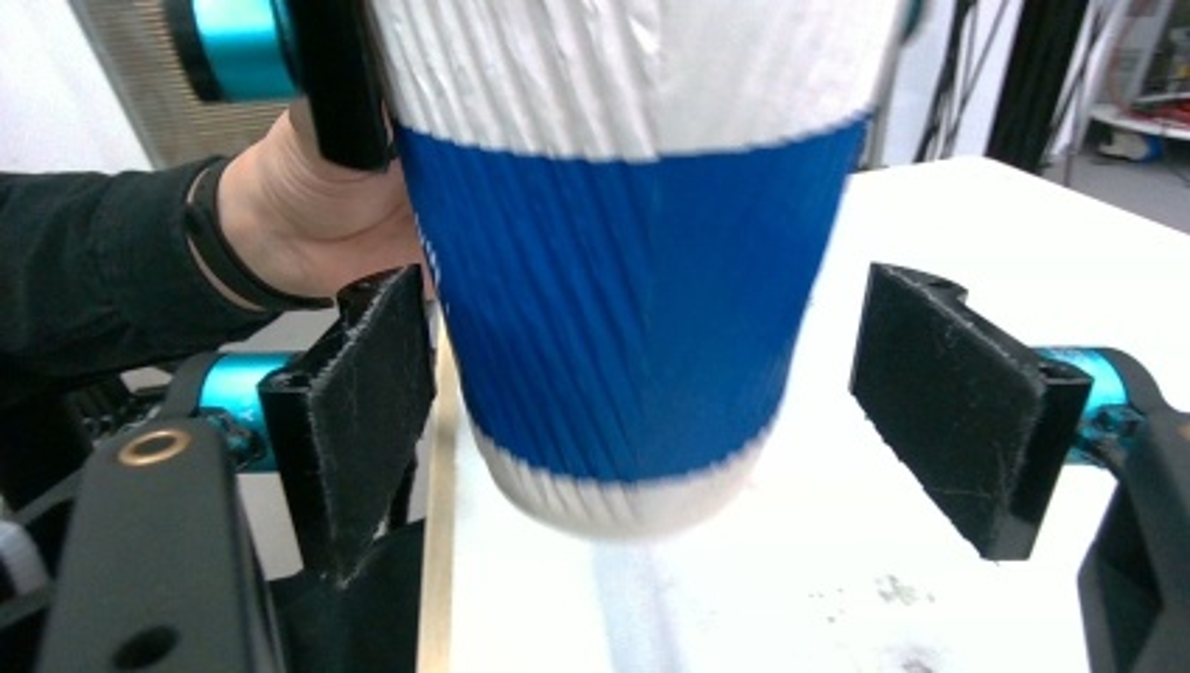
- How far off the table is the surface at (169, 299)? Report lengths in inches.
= 4.5
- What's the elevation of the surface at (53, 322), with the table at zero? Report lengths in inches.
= 4.0
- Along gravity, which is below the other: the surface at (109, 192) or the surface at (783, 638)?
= surface at (783, 638)
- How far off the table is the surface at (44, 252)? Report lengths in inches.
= 5.1
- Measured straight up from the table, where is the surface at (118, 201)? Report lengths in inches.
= 5.9
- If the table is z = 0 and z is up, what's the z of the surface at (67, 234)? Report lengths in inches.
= 5.4
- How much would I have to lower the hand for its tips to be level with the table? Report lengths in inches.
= 6.0
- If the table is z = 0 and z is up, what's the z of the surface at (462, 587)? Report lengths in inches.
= 0.0
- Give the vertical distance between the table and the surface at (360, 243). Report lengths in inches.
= 5.7
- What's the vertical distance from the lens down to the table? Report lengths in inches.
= 8.7
